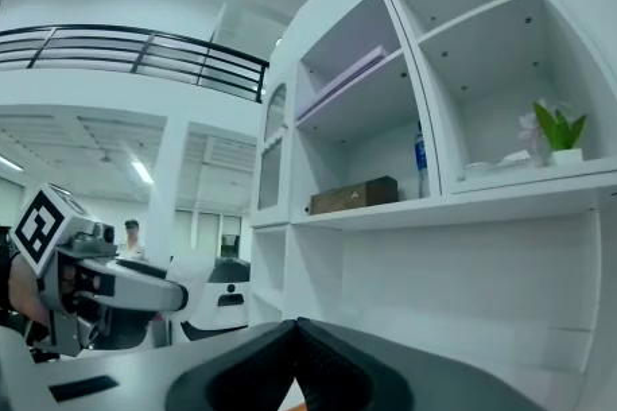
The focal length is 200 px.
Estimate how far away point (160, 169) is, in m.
1.744
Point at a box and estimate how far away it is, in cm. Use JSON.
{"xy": [375, 192], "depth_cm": 47.4}
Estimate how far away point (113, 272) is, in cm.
13.1
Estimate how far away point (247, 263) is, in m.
1.356
